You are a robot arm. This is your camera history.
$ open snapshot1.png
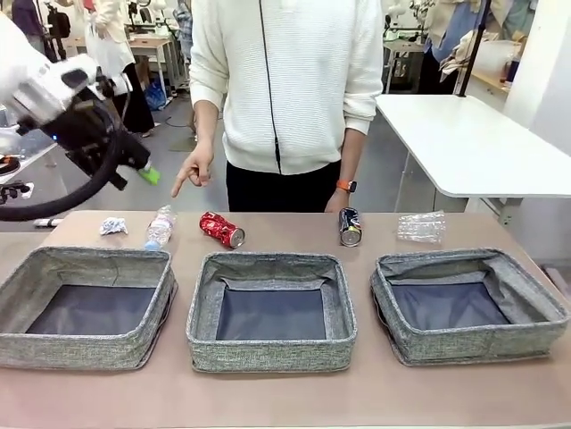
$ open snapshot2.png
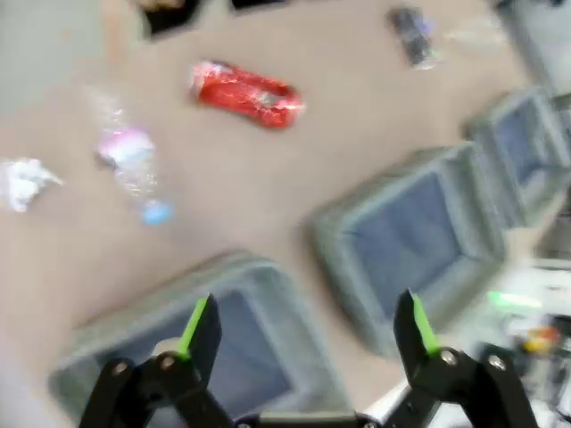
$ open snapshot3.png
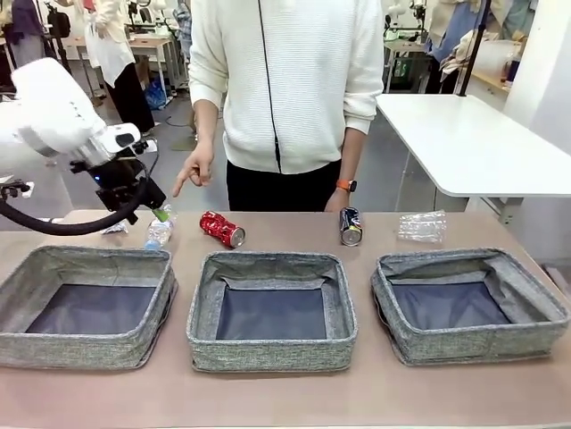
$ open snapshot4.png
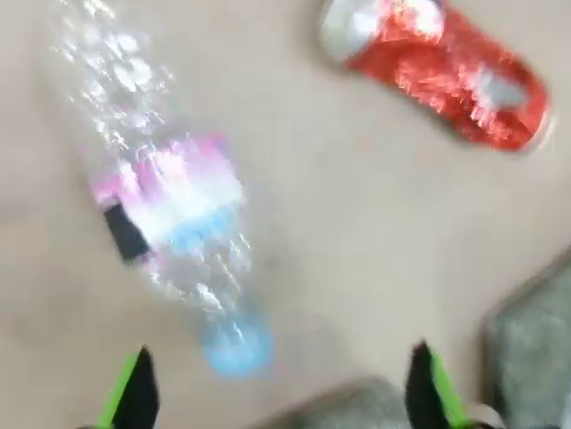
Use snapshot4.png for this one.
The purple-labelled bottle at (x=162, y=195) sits 0.158 meters from the camera.
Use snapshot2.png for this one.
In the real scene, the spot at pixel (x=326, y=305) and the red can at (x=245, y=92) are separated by 0.284 meters, point to point.
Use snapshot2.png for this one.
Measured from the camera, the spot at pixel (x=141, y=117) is 0.342 meters away.
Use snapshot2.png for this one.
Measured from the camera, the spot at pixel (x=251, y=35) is 0.391 meters away.
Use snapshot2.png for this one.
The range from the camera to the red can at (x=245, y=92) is 0.348 meters.
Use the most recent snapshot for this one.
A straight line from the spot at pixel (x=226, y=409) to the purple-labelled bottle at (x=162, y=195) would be 0.139 meters long.
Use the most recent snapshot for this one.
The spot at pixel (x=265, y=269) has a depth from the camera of 0.230 meters.
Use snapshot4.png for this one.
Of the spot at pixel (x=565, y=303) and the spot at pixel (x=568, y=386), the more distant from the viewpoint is the spot at pixel (x=565, y=303).
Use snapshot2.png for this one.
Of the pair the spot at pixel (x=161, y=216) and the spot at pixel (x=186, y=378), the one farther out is the spot at pixel (x=161, y=216).
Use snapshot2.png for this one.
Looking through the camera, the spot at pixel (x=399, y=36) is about 0.476 meters away.
